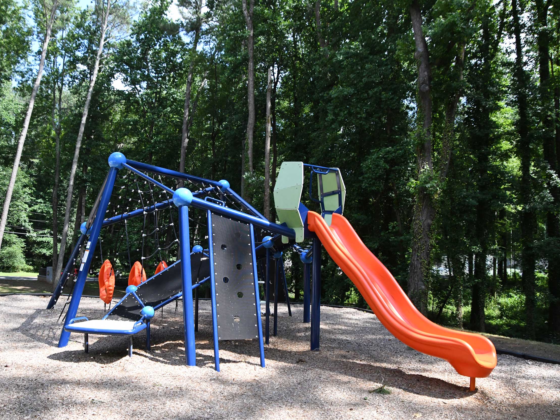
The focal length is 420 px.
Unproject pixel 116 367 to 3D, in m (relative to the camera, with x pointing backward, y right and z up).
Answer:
(-4.74, -1.89, -1.82)

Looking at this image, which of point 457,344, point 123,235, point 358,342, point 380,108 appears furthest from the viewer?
point 123,235

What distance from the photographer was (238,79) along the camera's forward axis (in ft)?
64.3

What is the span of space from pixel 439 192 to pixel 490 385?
21.2ft

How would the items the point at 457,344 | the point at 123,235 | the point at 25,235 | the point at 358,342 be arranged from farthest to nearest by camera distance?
the point at 25,235 > the point at 123,235 > the point at 358,342 > the point at 457,344

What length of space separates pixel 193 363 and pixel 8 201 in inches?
576

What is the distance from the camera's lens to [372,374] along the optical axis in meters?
5.13

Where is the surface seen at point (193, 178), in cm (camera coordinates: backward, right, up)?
(-719, -152, 55)

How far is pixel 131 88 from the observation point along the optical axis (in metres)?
22.4

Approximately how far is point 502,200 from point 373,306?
10605mm

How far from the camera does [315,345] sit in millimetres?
6286

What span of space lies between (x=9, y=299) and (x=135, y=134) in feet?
42.9

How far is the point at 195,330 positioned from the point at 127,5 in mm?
18833

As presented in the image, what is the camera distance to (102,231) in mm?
21836

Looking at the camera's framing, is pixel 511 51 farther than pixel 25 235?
No

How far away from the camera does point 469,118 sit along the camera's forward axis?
1470 centimetres

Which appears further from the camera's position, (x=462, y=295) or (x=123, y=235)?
(x=123, y=235)

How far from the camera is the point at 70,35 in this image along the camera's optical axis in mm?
21505

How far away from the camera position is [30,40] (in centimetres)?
2030

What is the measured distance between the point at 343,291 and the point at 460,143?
6.99 meters

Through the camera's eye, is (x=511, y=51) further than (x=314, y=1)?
No

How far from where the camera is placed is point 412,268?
10974 millimetres

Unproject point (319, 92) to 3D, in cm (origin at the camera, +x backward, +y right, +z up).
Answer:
(-1753, 166, 493)
